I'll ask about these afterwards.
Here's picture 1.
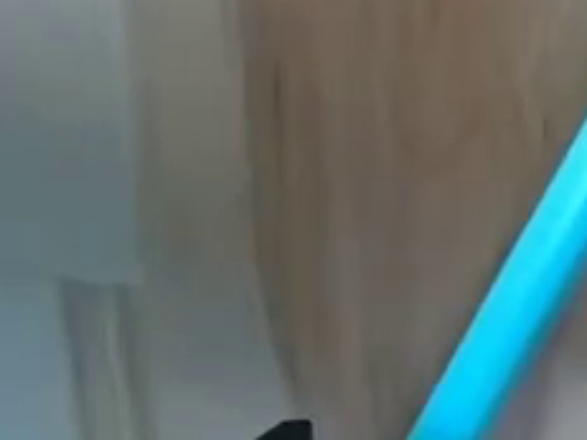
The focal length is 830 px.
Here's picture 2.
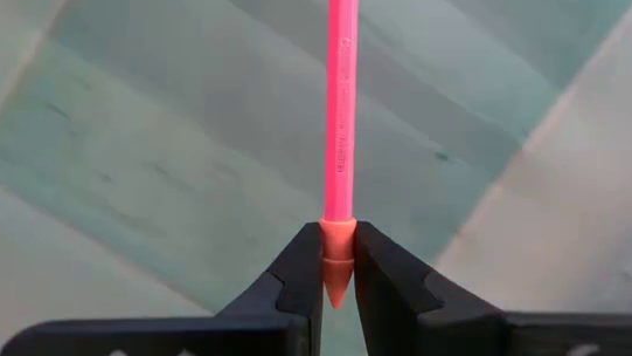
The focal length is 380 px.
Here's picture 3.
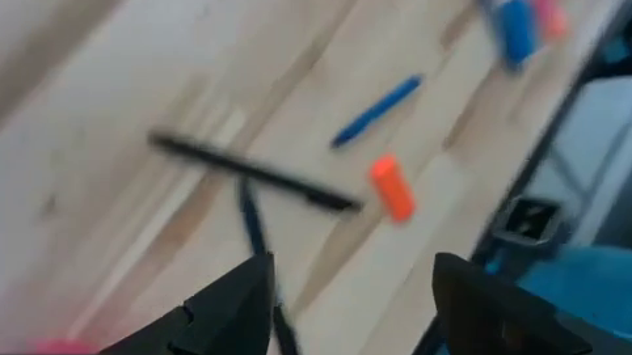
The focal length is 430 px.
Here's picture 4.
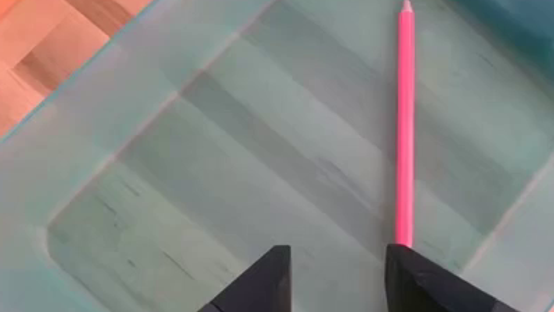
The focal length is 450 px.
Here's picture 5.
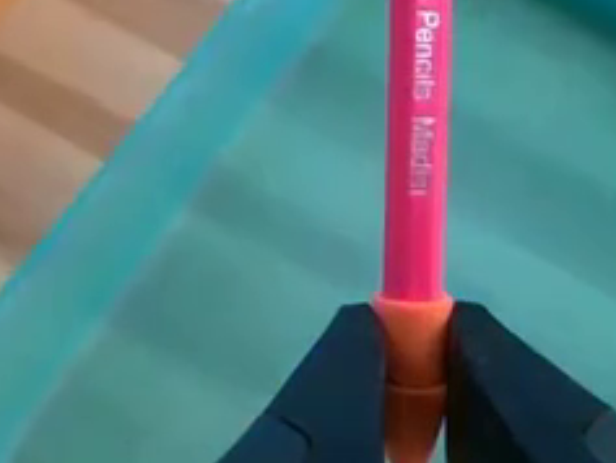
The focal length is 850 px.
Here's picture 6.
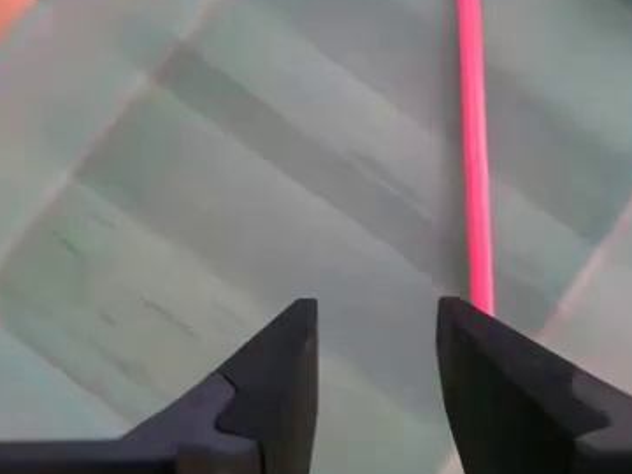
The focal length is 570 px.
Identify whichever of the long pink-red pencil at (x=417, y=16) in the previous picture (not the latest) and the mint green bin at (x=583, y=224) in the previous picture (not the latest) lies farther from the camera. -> mint green bin
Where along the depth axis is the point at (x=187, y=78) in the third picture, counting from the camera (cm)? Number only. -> 23.9
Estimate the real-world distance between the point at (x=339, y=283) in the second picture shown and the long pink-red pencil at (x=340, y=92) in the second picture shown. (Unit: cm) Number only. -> 5.0
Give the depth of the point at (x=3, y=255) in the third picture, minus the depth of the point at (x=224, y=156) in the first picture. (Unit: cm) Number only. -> 9.9
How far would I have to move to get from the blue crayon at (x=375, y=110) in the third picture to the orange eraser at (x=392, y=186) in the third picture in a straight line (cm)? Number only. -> 5.6
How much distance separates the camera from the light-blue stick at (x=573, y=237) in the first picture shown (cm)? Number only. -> 9.7
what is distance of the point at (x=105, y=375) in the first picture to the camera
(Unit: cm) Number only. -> 11.8
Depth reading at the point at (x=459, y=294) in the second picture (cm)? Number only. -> 6.7
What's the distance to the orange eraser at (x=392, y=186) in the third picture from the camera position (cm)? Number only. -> 31.0
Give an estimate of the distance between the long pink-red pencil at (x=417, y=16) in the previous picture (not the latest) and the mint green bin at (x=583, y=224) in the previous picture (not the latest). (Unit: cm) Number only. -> 21.1
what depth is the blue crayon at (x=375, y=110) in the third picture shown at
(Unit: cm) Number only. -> 30.0
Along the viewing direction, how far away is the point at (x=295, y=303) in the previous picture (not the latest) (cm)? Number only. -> 26.3
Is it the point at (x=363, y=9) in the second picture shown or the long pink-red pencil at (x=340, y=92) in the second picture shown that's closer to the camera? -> long pink-red pencil at (x=340, y=92) in the second picture shown
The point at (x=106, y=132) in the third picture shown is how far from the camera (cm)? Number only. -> 22.1
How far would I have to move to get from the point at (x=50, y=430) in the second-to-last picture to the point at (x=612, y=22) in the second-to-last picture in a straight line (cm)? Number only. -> 23.7
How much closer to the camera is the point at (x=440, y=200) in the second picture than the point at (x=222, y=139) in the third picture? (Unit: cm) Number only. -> 9.7
